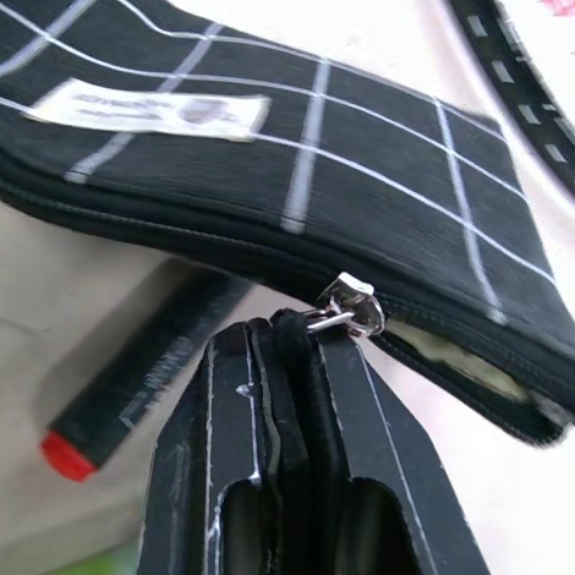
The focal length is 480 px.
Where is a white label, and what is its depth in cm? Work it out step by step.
Pixel: (80, 104)
Edge pixels: (40, 100), (263, 120)
Size in the image = sqrt((263 - 40)^2 + (120 - 100)^2) = 224 px
True size ≈ 5.1 cm
Depth = focal length * true size / size in the image = 480 * 5.1 / 224 = 10.9 cm
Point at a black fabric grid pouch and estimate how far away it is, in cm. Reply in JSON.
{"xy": [363, 178], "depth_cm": 10.5}
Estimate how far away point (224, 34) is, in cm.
15.0
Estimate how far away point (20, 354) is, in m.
0.129
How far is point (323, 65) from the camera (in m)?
0.147
